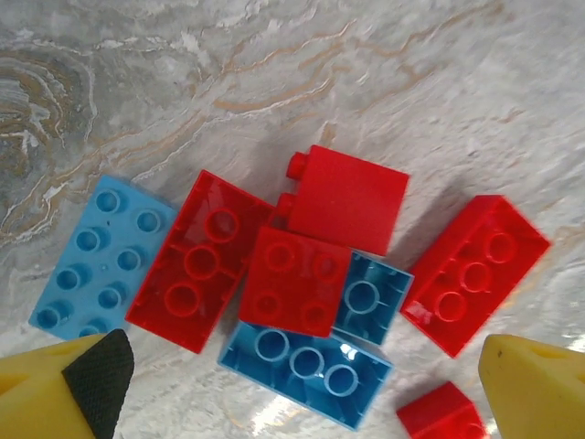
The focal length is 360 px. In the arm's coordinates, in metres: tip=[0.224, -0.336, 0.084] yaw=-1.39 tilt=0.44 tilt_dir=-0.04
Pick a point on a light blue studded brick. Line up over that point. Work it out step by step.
Light blue studded brick: pixel (101, 256)
Going straight down, the gripper lands at: (294, 324)
Gap right in the picture ≈ -0.071 m
Gap up in the picture ≈ 0.021 m
Picture right, in the arm's axes = (cos(yaw), sin(yaw)) = (cos(-1.39), sin(-1.39)) = (0.180, -0.984)
Picture up, in the arm's axes = (-sin(yaw), cos(yaw)) = (0.984, 0.180)
Move = gap right × picture right + gap up × picture up = -0.071 × (0.180, -0.984) + 0.021 × (0.984, 0.180) = (0.008, 0.074) m
New position = tip + move = (0.224, -0.336) + (0.008, 0.074) = (0.232, -0.262) m
Length of the move = √(0.008² + 0.074²) = 0.074 m
Lined up to begin with (within 0.02 m)? 0.074 ≥ 0.02, so no
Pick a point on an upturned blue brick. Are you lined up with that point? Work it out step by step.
Upturned blue brick: pixel (306, 361)
Going straight down, the gripper lands at: (294, 324)
Gap right in the picture ≈ 0.007 m
Gap up in the picture ≈ -0.024 m
Picture right, in the arm's axes = (cos(yaw), sin(yaw)) = (cos(-1.39), sin(-1.39)) = (0.180, -0.984)
Picture up, in the arm's axes = (-sin(yaw), cos(yaw)) = (0.984, 0.180)
Move = gap right × picture right + gap up × picture up = 0.007 × (0.180, -0.984) + (-0.024) × (0.984, 0.180) = (-0.022, -0.011) m
New position = tip + move = (0.224, -0.336) + (-0.022, -0.011) = (0.202, -0.347) m
Length of the move = √((-0.022)² + (-0.011)²) = 0.025 m
Lined up (within 0.02 m)? 0.025 ≥ 0.02, so no
